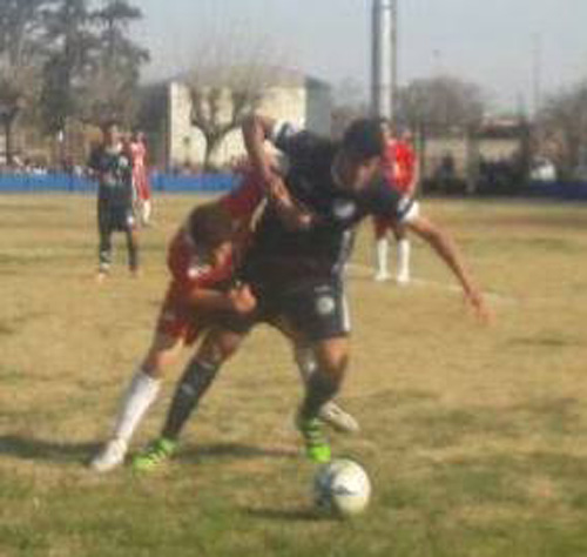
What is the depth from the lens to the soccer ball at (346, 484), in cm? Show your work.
Opposite edges: (342, 458), (342, 516)
Real size parallel to the image plane ≈ 26.6 cm
Apparent size = 516 - 458 = 58 px
Focal length ≈ 1680 px
Depth = focal length * real size / apparent size = 1680 * 26.6 / 58 = 770.5 cm
